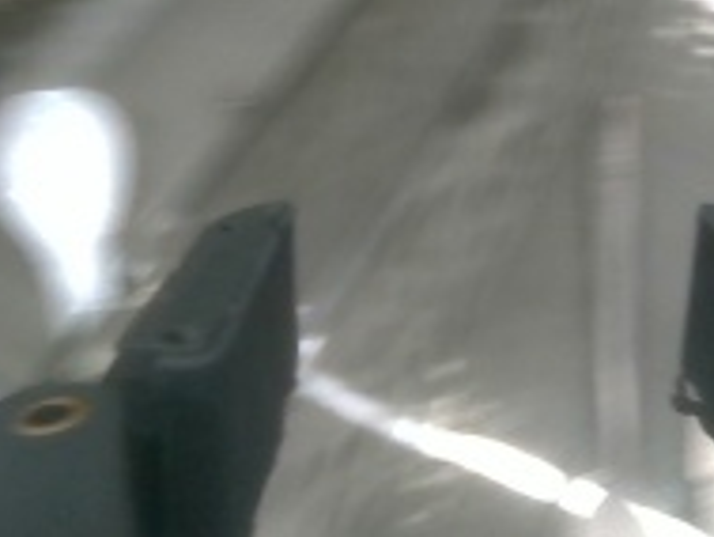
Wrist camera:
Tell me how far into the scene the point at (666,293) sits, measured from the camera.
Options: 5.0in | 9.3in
9.3in
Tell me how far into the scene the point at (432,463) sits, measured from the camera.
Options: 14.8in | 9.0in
9.0in
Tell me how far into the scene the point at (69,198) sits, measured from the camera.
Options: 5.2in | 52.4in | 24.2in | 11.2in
11.2in
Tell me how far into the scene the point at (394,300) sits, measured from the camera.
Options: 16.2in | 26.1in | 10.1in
10.1in
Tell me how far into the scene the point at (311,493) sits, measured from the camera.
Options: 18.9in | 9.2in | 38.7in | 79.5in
9.2in
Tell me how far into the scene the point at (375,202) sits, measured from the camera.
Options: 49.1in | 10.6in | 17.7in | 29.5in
10.6in
